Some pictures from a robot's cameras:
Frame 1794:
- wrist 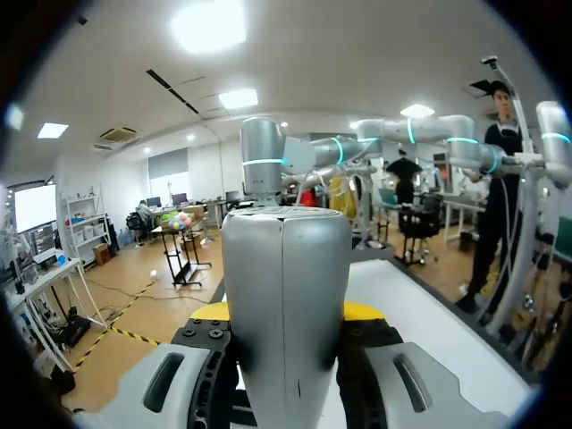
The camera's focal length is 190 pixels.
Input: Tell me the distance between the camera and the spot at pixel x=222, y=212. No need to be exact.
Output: 15 ft
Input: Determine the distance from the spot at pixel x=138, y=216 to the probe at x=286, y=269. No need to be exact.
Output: 18 ft
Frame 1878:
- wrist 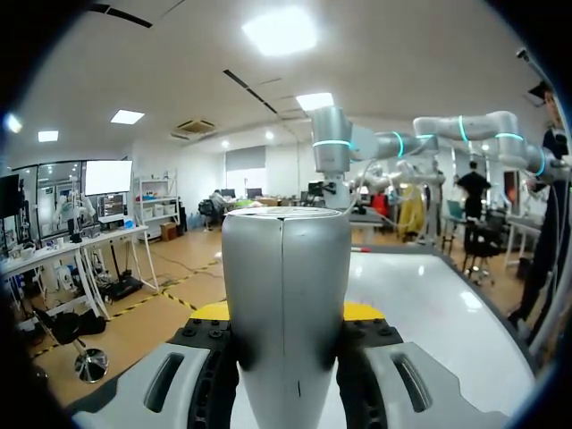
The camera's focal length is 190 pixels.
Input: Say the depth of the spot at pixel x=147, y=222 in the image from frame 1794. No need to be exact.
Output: 13 ft
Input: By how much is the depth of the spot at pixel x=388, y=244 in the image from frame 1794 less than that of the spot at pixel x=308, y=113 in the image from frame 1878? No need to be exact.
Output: 4 ft
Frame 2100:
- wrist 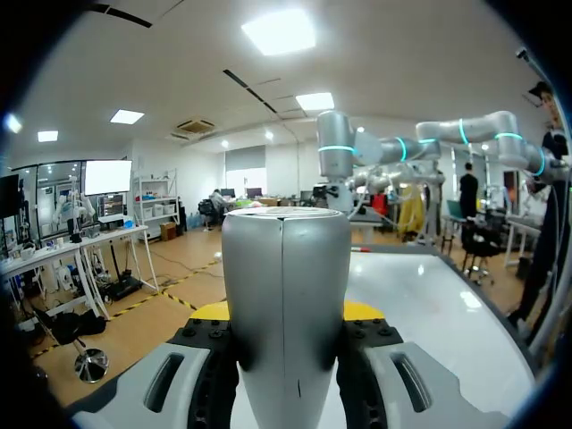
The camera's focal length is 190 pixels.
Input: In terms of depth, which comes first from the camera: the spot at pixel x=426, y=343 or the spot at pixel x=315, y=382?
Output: the spot at pixel x=315, y=382
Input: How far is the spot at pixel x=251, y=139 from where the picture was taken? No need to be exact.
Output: 16 ft
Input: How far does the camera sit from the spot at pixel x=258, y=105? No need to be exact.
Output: 10 ft
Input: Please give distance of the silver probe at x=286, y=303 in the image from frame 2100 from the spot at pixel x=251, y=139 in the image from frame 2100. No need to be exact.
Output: 17 ft
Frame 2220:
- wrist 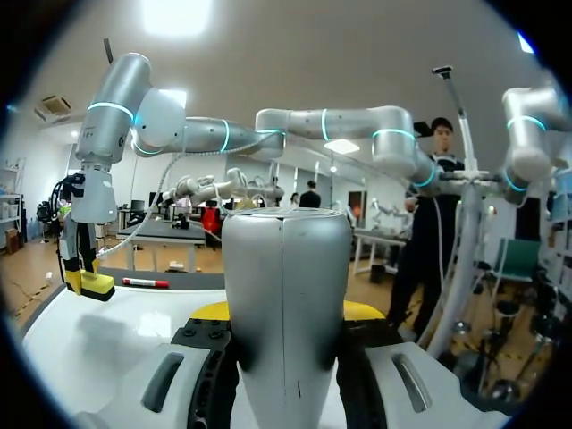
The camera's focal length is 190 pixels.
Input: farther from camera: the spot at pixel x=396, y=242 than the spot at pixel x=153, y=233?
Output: yes
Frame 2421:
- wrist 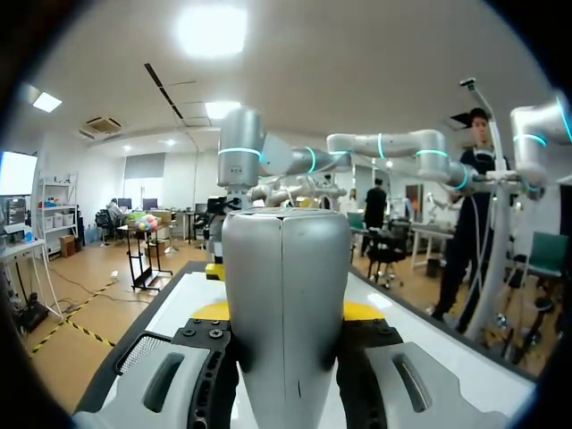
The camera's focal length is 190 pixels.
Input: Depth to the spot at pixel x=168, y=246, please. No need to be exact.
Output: 12 ft
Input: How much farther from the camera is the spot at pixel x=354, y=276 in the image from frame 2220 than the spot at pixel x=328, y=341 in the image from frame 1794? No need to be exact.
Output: 10 ft
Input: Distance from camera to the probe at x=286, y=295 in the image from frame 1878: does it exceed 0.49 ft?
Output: no
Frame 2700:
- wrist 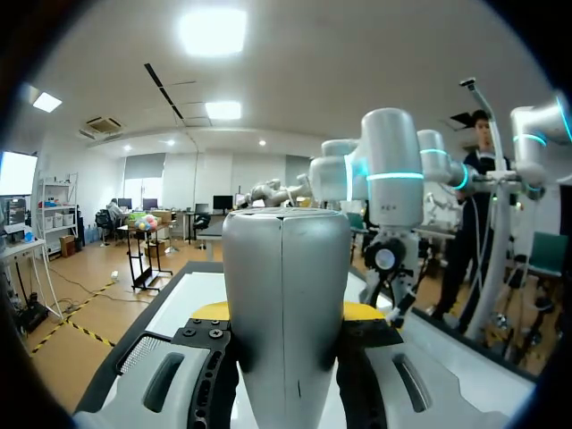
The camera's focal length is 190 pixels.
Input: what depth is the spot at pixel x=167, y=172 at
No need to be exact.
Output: 14 ft
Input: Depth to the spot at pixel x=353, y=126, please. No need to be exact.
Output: 11 ft
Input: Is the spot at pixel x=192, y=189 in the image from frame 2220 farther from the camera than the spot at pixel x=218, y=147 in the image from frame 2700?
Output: no
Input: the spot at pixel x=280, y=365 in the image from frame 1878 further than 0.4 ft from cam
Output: no
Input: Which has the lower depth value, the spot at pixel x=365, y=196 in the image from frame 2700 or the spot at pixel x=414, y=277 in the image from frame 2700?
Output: the spot at pixel x=414, y=277 in the image from frame 2700
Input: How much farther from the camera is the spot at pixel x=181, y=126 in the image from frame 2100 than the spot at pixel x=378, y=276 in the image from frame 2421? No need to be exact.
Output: 4 ft
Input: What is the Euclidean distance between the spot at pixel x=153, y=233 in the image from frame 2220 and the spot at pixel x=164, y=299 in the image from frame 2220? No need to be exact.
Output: 3 ft
